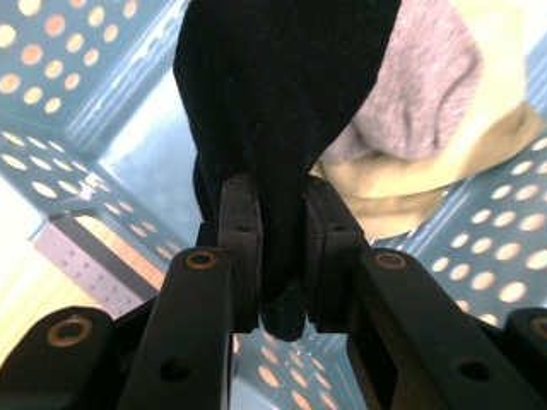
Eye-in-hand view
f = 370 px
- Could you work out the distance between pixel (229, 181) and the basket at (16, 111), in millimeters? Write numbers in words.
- one hundred fourteen millimetres
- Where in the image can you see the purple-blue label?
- can't see any purple-blue label
